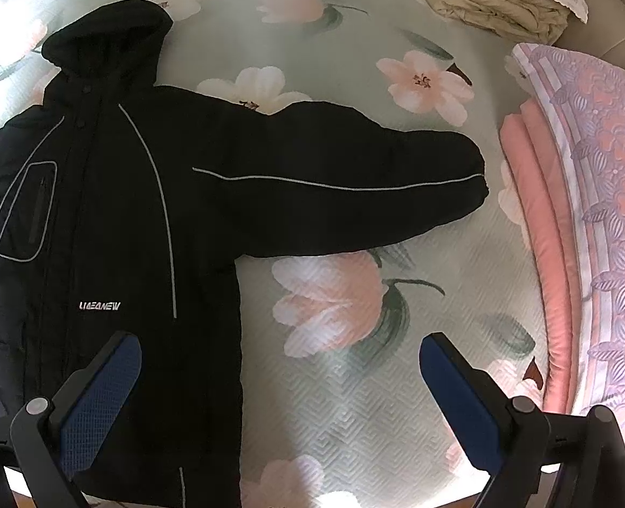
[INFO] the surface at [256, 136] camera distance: 50.6 cm
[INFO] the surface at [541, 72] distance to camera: 44.1 cm
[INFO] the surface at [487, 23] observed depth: 69.3 cm
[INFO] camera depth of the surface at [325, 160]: 50.0 cm
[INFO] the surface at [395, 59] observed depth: 61.0 cm
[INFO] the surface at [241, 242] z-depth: 47.1 cm
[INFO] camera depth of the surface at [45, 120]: 45.2 cm
